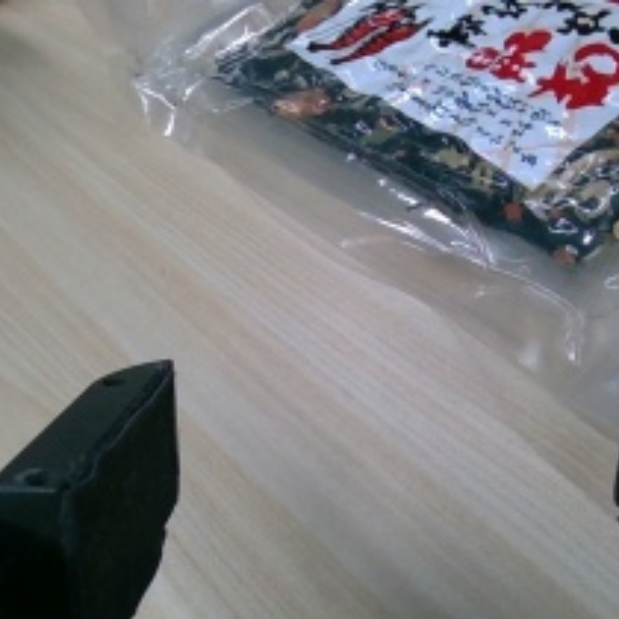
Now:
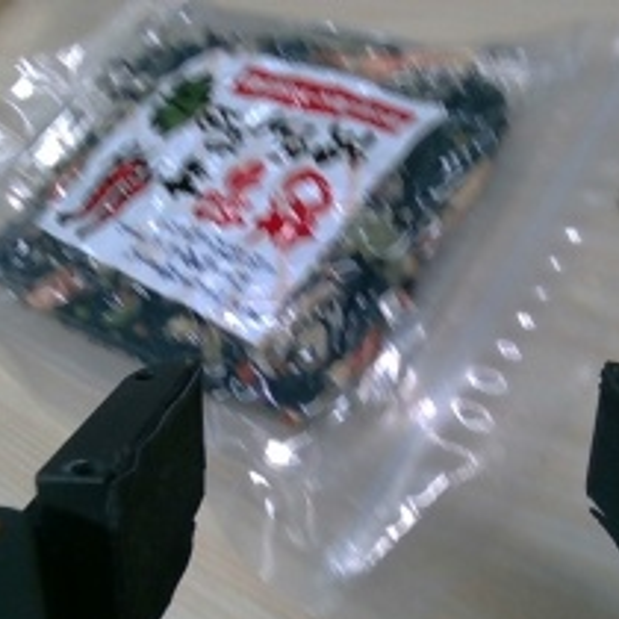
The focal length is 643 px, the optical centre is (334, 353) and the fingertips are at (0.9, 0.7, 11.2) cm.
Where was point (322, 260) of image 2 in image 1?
[613, 126]
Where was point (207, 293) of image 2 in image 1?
[480, 134]
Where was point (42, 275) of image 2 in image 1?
[288, 90]
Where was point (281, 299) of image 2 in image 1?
[564, 152]
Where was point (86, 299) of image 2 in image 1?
[338, 118]
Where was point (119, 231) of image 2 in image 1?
[379, 66]
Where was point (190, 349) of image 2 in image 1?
[454, 178]
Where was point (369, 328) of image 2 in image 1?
out of view
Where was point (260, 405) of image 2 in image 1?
[531, 239]
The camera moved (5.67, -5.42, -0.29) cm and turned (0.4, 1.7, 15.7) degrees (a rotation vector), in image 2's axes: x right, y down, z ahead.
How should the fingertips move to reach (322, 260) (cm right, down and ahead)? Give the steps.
Match in image 1: (613, 126)
Lens distortion: small
With the camera's turn undone = (613, 126) rotated by (-0.4, -1.7, -15.7) degrees = (520, 70)
Disparity in x = 520 - 322 = 198 px
Pixels from centre = 520 - 334 = 186 px
Depth = (focal length * move right - pixels from centre * move ahead) / disparity = (643 * 5.67 - 186 * (-0.29)) / 198 = (3645.81 - (-53.94)) / 198 = 3699.75 / 198 = 18.7 cm
Right of the camera = (x - centre x) * depth / focal length = (322 - 334) * 18.7 / 643 = -0.3 cm
Down from the camera = (y - centre y) * depth / focal length = (260 - 353) * 18.7 / 643 = -2.7 cm
From the fingertips = (right, down, depth) - fingertips = (-0.3, -2.7, 18.7) - (0.9, 0.7, 11.2) = (-1.2, -3.4, 7.5) cm
Between the fingers? no
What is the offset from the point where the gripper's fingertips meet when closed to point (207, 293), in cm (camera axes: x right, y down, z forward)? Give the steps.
Match in image 1: (480, 134)
Lens distortion: small
With the camera's turn undone = (480, 134) rotated by (-0.4, -1.7, -15.7) degrees = (397, 112)
Disparity in x = 397 - 207 = 190 px
Pixels from centre = 397 - 334 = 63 px
Depth = (focal length * move right - pixels from centre * move ahead) / disparity = (643 * 5.67 - 63 * (-0.29)) / 190 = (3645.81 - (-18.27)) / 190 = 3664.08 / 190 = 19.3 cm
Right of the camera = (x - centre x) * depth / focal length = (207 - 334) * 19.3 / 643 = -3.8 cm
Down from the camera = (y - centre y) * depth / focal length = (293 - 353) * 19.3 / 643 = -1.8 cm
From the fingertips = (right, down, depth) - fingertips = (-3.8, -1.8, 19.3) - (0.9, 0.7, 11.2) = (-4.7, -2.5, 8.1) cm
Between the fingers? no
